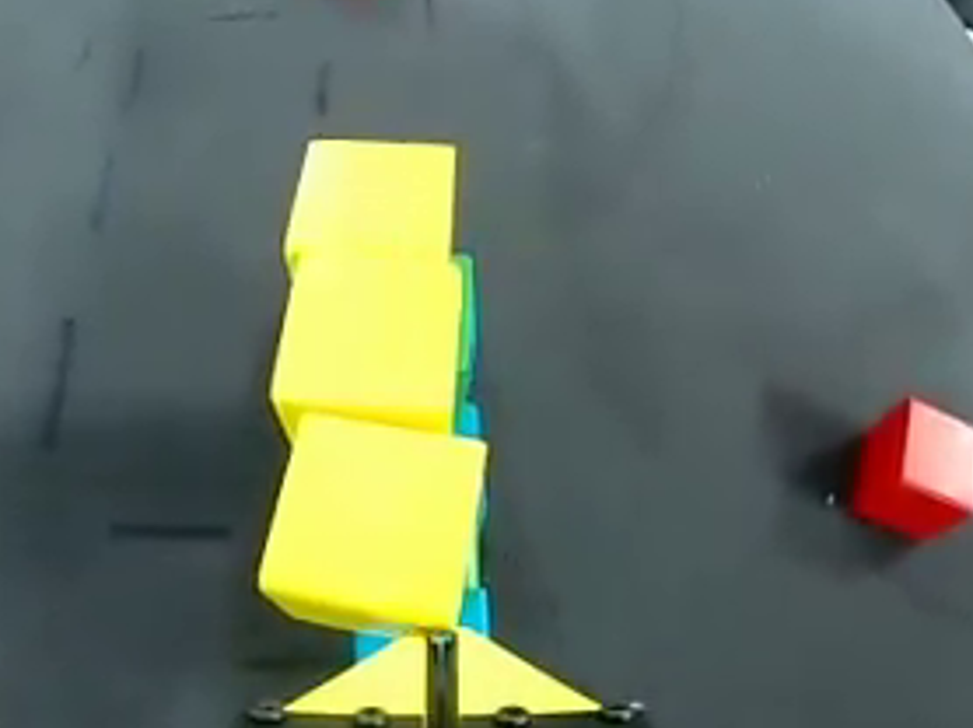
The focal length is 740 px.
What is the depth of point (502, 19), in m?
0.311
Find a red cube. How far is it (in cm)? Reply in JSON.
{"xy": [915, 467], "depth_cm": 18.0}
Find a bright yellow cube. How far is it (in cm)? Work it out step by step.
Location: (372, 327)
Endpoints: (280, 342), (455, 353)
Size in pixels = √((455 − 280)² + (353 − 342)²) = 175 px
Real size ≈ 3.0 cm
Distance from the camera = focal length × real size ÷ size in pixels = 740 × 3.0 ÷ 175 = 12.7 cm
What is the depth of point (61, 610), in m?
0.184
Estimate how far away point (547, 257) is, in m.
0.246
